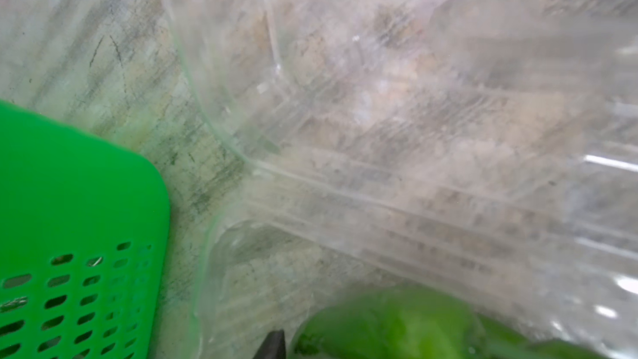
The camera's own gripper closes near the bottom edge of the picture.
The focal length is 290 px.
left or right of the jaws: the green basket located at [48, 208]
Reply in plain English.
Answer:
Horizontally, the green basket is offset from the gripper to the left.
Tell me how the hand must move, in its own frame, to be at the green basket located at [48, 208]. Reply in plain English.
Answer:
In the gripper's own frame, the offset from the fingertips to the green basket located at [48, 208] is 4.0 in left, 1.4 in up and 1.0 in forward.
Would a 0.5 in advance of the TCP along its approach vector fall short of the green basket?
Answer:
yes
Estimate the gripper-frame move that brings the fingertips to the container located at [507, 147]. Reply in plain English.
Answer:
Along the gripper's own axes, the container located at [507, 147] is offset from the fingertips by 2.3 in right, 2.1 in up and 1.2 in forward.
